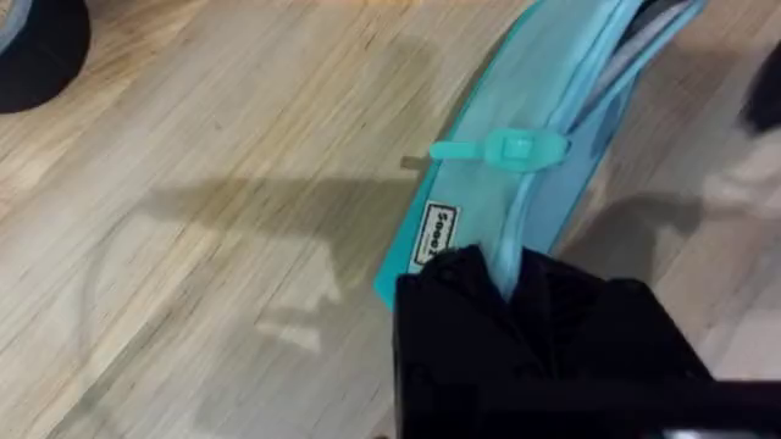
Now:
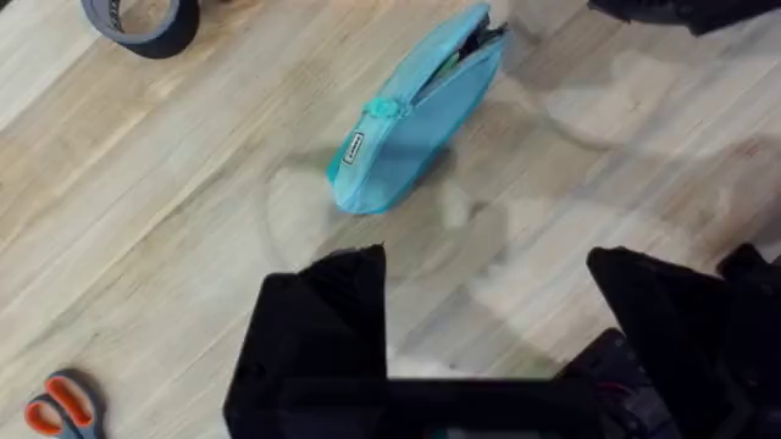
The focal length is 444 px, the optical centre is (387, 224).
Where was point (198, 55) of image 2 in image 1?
[96, 94]
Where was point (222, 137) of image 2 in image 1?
[161, 246]
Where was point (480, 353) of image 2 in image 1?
out of view
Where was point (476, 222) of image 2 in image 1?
hidden
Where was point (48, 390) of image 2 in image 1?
out of view
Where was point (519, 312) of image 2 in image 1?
out of view
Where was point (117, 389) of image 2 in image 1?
out of view
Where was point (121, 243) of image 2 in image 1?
out of view
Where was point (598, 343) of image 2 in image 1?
out of view
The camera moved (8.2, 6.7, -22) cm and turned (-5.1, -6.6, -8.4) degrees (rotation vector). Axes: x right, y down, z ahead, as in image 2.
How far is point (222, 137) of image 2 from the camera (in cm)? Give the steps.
In image 1: (161, 246)
Lens distortion: small
Without the rotation = (161, 246) rotated by (5.1, 6.6, 8.4) degrees = (224, 178)
Parallax in y = 178 - 137 = 41 px
Pixels from centre = 178 - 224 = -46 px
Depth = (focal length * move down - pixels from centre * move ahead) / parallax = (444 * 6.7 - (-46) * (-22)) / 41 = (2974.8 - 1012) / 41 = 1962.8 / 41 = 47.9 cm
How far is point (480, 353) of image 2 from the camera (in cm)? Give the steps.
In image 1: out of view, so can't triangulate
Depth by eye: about 50.3 cm
